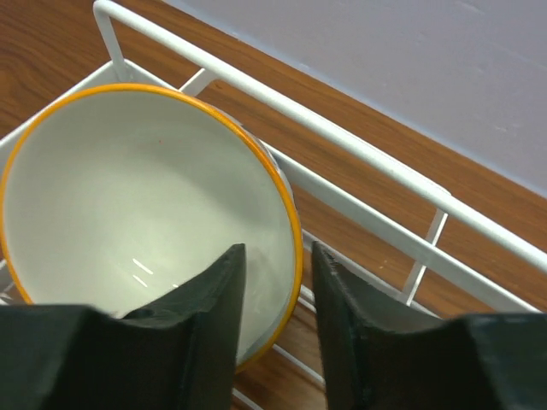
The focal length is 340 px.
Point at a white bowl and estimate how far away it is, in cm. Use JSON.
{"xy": [132, 183], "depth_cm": 14.2}
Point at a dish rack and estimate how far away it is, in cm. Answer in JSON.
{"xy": [118, 70], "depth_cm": 14.5}
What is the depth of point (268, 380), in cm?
19.8
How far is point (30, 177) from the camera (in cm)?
12.6
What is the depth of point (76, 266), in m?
0.14
